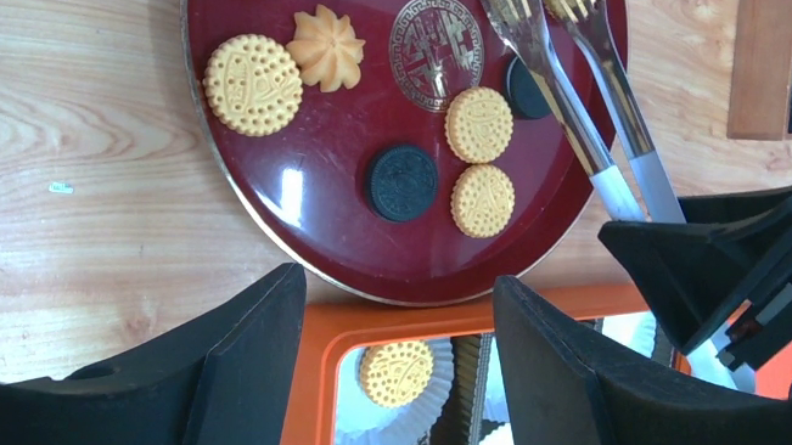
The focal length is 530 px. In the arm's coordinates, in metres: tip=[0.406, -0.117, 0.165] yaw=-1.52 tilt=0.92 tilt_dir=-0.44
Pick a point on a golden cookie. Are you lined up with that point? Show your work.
Golden cookie: pixel (251, 79)
Spot straight below the gripper: (264, 229)
Offset right in the image ≈ -0.004 m
Offset up in the image ≈ 0.072 m
Image right, in the arm's axes = (cos(yaw), sin(yaw)) = (cos(-1.52), sin(-1.52)) = (0.051, -0.999)
Image up, in the arm's axes = (-sin(yaw), cos(yaw)) = (0.999, 0.051)
Move = offset right · image right + offset up · image up = -0.004 · (0.051, -0.999) + 0.072 · (0.999, 0.051) = (0.072, 0.008) m
Target = tip + move = (0.406, -0.117) + (0.072, 0.008) = (0.478, -0.109) m
Distance to move = √(0.072² + 0.008²) = 0.072 m
Lined up (within 0.02 m)? 0.072 ≥ 0.02, so no
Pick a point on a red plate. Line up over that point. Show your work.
Red plate: pixel (413, 263)
Spot straight below the gripper: (264, 229)
Offset right in the image ≈ 0.102 m
Offset up in the image ≈ -0.029 m
Image right, in the arm's axes = (cos(yaw), sin(yaw)) = (cos(-1.52), sin(-1.52)) = (0.051, -0.999)
Image up, in the arm's axes = (-sin(yaw), cos(yaw)) = (0.999, 0.051)
Move = offset right · image right + offset up · image up = 0.102 · (0.051, -0.999) + (-0.029) · (0.999, 0.051) = (-0.024, -0.103) m
Target = tip + move = (0.406, -0.117) + (-0.024, -0.103) = (0.382, -0.220) m
Distance to move = √((-0.024)² + (-0.103)²) = 0.106 m
Lined up before moving (within 0.02 m)? 0.106 ≥ 0.02, so no
